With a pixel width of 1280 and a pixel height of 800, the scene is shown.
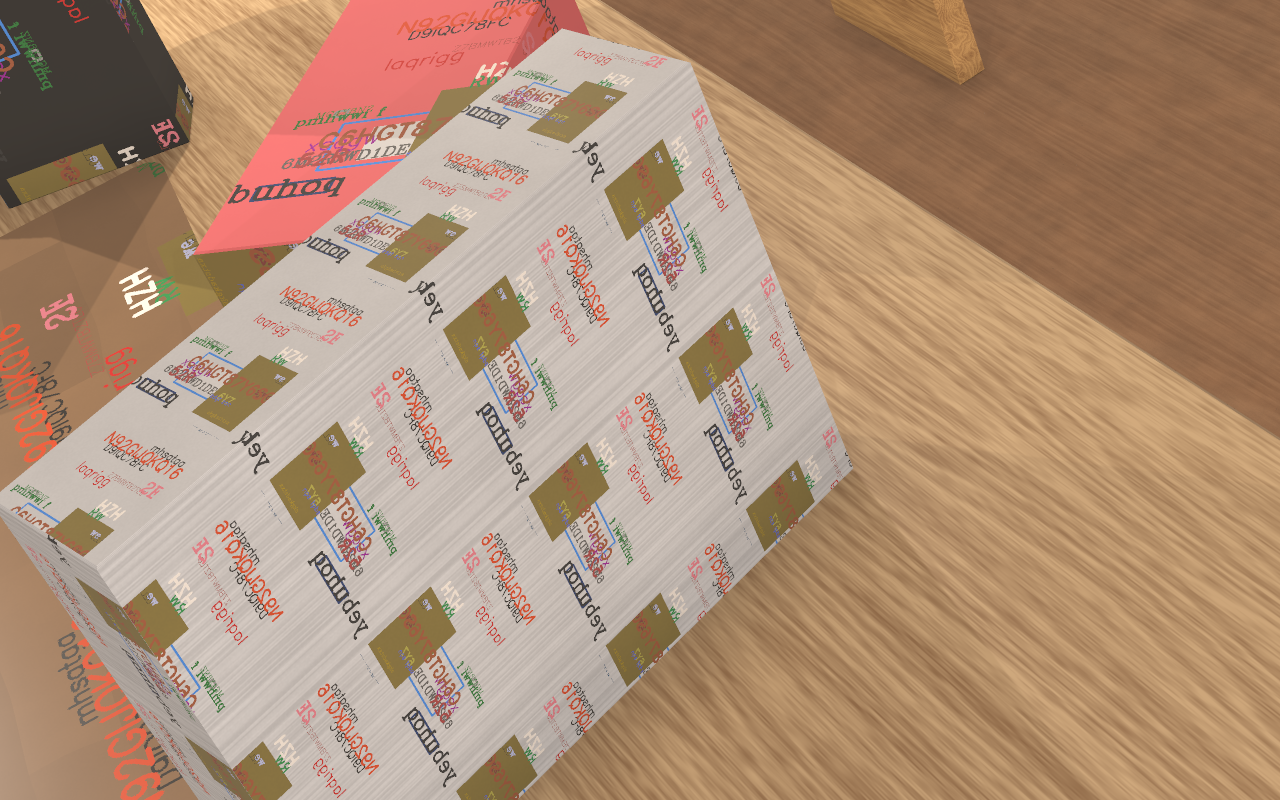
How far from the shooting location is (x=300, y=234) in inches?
36.28

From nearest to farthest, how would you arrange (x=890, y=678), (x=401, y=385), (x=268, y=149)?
(x=401, y=385), (x=890, y=678), (x=268, y=149)

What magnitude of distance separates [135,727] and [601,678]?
0.18 m

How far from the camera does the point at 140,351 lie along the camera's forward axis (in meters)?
1.02

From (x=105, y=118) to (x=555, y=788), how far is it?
0.50 m

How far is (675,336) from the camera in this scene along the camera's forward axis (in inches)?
29.26

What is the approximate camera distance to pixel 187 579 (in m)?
0.65

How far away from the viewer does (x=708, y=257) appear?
0.74 meters

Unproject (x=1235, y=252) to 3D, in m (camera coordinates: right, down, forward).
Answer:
(0.528, -0.131, 2.205)

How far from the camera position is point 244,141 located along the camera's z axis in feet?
3.70

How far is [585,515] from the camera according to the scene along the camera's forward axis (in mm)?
739

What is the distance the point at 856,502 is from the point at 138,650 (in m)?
0.25

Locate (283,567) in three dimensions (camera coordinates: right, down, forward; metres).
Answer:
(-0.096, 0.045, 0.669)

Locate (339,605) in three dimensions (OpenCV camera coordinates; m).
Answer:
(-0.083, 0.057, 0.686)

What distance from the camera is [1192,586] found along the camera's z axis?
724mm

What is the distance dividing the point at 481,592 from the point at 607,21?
43.7cm

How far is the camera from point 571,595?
744 mm

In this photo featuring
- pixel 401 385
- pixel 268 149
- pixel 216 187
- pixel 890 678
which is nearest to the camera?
pixel 401 385

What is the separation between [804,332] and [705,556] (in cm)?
12.9

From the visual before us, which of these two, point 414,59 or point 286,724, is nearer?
point 286,724

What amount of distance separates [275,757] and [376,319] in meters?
0.12

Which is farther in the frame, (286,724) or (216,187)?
(216,187)
